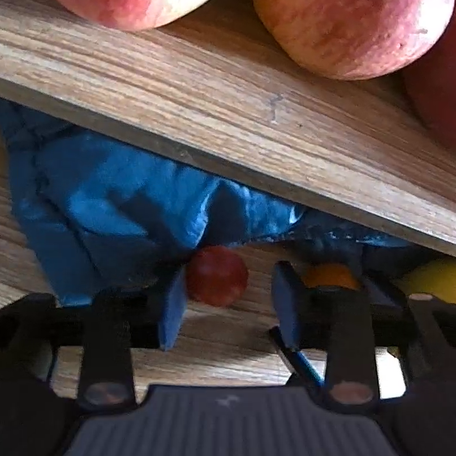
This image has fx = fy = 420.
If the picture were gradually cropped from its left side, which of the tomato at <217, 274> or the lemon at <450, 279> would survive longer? the lemon
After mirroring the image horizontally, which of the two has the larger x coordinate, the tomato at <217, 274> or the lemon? the tomato
